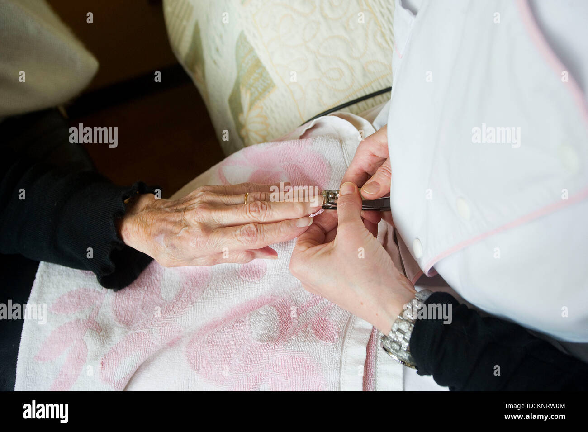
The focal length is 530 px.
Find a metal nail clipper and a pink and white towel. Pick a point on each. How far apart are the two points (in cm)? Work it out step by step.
Metal nail clipper: at (365, 202), depth ≈ 48.1 cm
Pink and white towel: at (212, 306), depth ≈ 49.7 cm
Offset in the image plane ≈ 17.3 cm
Depth offset = 49.7 - 48.1 = 1.6 cm
Straight-line distance = √(offset in the image plane² + depth offset²) = √(17.3² + 1.6²) = 17.4 cm
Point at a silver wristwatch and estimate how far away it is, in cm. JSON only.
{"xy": [404, 331], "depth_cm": 40.3}
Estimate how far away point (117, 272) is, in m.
0.510
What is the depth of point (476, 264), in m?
0.375
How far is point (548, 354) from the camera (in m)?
0.368
